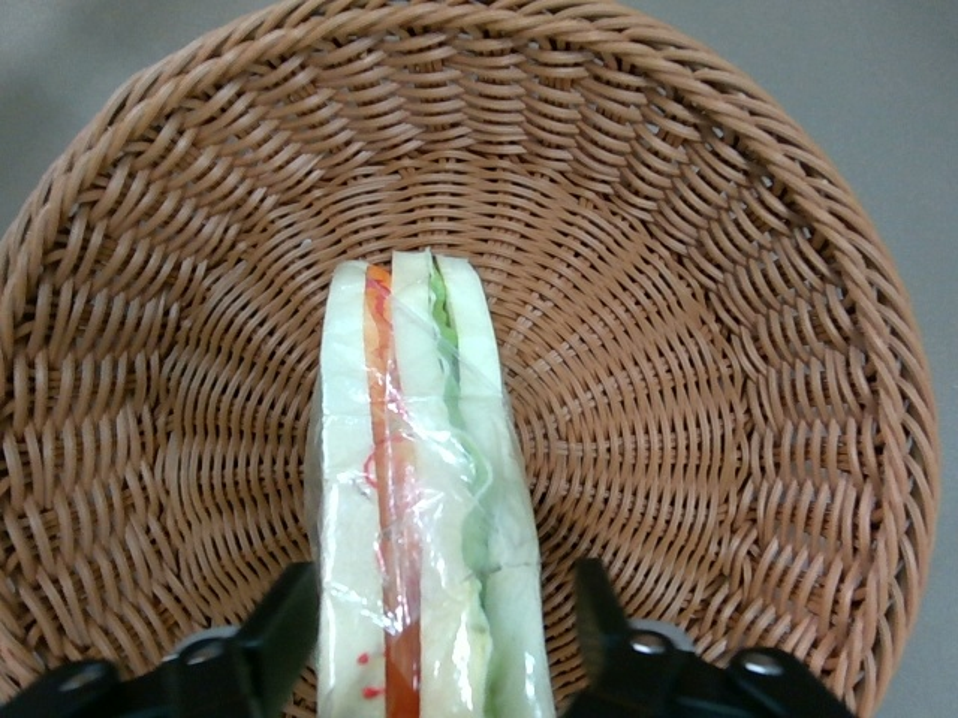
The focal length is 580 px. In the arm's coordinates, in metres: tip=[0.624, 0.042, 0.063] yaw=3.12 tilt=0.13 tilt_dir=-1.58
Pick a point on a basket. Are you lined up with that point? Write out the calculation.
Basket: at (716, 370)
Going straight down, the gripper lands at: (440, 553)
Offset right in the picture: about 0.099 m
Offset up in the picture: about 0.048 m
Picture right, in the arm's axes = (cos(yaw), sin(yaw)) = (cos(3.12), sin(3.12)) = (-1.000, 0.022)
Picture up, in the arm's axes = (-sin(yaw), cos(yaw)) = (-0.022, -1.000)
Move = offset right * picture right + offset up * picture up = 0.099 * (-1.000, 0.022) + 0.048 * (-0.022, -1.000) = (-0.100, -0.046) m
Target = tip + move = (0.624, 0.042) + (-0.100, -0.046) = (0.524, -0.004) m
Distance to move = sqrt((-0.100)^2 + (-0.046)^2) = 0.110 m
Lined up (within 0.02 m)? 0.110 >= 0.02, so no
